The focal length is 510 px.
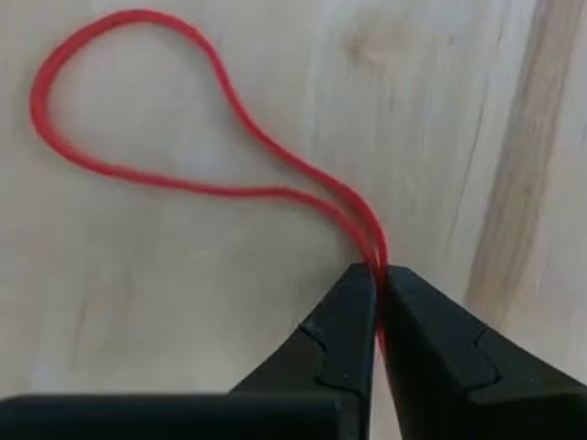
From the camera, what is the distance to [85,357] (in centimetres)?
11.3

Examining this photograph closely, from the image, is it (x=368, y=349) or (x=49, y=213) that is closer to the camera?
(x=368, y=349)

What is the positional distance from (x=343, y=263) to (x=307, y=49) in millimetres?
45

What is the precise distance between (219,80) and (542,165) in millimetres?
70

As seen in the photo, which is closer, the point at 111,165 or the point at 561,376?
the point at 561,376

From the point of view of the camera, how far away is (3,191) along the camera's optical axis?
4.22 inches

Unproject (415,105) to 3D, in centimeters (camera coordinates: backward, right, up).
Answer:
(-10.4, 2.6, 2.4)

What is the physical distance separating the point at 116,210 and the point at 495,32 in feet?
0.28

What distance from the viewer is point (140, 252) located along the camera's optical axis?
0.358ft

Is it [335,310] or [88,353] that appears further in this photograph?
[88,353]

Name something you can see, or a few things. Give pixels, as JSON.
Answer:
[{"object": "red rubber band", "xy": [140, 113]}]

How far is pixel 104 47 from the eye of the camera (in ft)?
0.34

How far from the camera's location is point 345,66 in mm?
102

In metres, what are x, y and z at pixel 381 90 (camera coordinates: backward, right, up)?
(-0.103, 0.018, 0.027)

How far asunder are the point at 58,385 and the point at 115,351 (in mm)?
14

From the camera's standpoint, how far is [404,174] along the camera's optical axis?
10.6 centimetres

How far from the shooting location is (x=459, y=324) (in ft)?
0.25

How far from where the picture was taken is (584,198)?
106 mm
